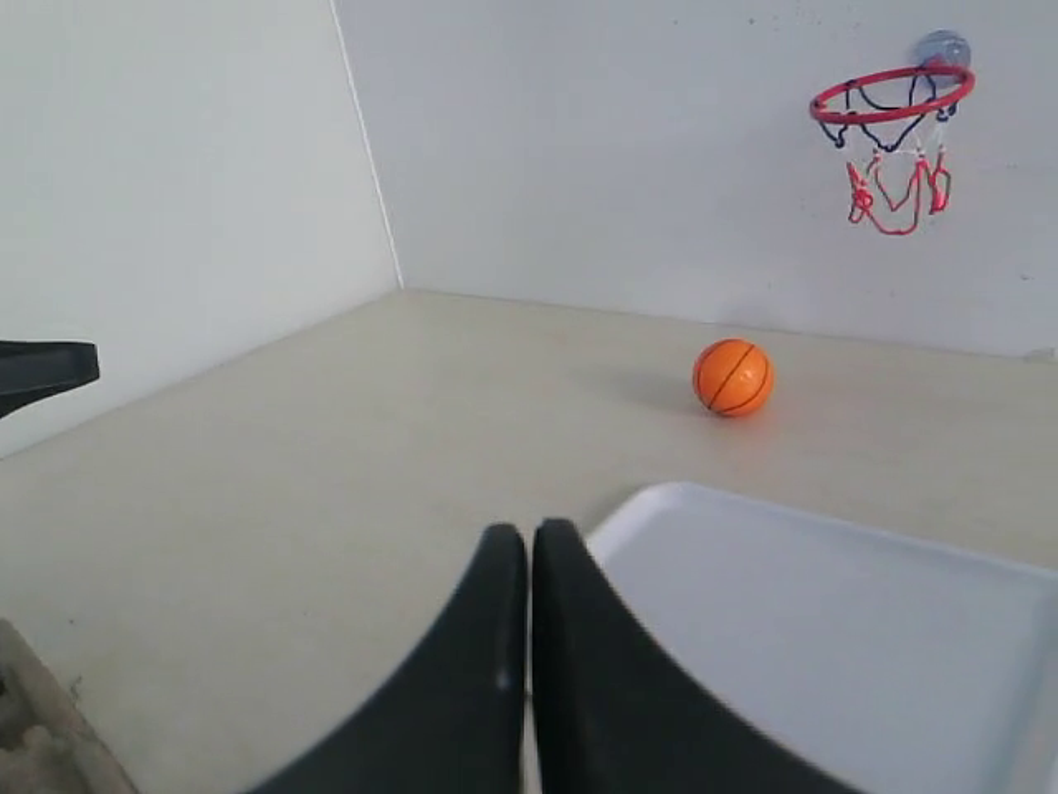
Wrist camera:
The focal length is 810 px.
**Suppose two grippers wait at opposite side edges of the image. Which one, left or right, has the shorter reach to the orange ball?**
Right

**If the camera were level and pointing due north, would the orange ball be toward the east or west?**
East

